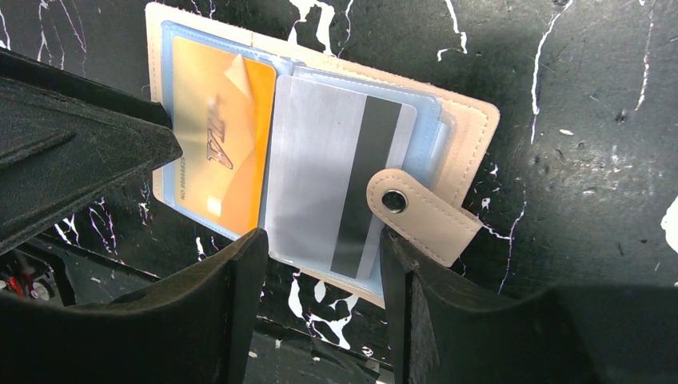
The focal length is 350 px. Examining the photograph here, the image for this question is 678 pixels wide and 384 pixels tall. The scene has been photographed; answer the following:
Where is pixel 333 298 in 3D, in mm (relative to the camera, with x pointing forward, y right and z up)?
(183, -3, -54)

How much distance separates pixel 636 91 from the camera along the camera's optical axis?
105 millimetres

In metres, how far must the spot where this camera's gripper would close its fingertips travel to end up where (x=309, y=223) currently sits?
0.012

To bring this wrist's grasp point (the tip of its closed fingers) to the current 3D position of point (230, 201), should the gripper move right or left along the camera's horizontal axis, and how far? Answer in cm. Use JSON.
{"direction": "left", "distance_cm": 4.6}

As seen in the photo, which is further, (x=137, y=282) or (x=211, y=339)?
(x=137, y=282)

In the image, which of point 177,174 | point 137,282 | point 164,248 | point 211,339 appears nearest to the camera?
point 211,339

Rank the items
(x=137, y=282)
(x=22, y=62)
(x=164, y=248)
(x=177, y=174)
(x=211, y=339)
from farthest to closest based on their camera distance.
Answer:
(x=137, y=282) → (x=164, y=248) → (x=177, y=174) → (x=22, y=62) → (x=211, y=339)

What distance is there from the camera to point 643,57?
10.1cm

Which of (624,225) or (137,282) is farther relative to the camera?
(137,282)

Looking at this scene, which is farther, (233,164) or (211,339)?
(233,164)

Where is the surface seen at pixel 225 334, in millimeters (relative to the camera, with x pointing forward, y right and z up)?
(90, -30, -36)

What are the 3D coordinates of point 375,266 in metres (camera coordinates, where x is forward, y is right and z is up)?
(0.157, 0.016, -0.032)

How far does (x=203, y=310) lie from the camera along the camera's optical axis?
77mm

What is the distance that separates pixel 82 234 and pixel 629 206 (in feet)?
1.057

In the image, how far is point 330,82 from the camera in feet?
0.424

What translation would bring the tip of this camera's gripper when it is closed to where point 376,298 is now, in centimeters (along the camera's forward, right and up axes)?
(1.5, 2.6, -3.1)

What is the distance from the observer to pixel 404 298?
9.3 centimetres

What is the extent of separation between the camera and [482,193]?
134mm

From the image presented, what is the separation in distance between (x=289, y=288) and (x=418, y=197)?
10.3cm

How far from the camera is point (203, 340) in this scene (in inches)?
3.02

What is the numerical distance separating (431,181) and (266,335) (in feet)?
0.506

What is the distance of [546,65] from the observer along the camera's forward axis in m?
0.111

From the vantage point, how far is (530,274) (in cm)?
13.8

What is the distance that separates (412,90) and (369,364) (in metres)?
0.150

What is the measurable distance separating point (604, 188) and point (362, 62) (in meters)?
0.097

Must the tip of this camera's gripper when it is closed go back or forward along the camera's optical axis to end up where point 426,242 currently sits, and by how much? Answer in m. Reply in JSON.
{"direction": "back", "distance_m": 0.018}
